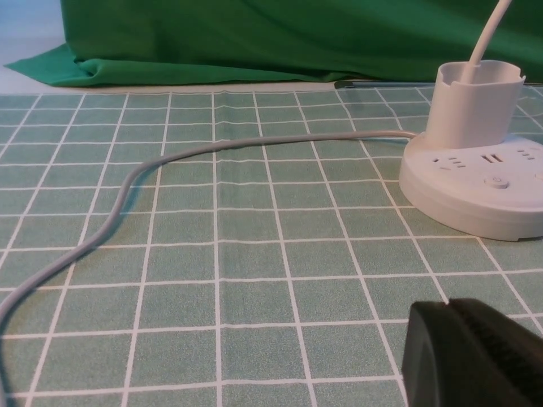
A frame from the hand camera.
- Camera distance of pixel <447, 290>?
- ~33.7 cm.
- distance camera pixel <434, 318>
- ~10.6 cm.
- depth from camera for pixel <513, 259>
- ~36.6 cm.
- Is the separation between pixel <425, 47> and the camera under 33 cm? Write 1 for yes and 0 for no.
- 0
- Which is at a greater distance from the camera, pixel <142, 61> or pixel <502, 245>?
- Pixel <142, 61>.
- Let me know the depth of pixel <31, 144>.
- ~47.7 cm.
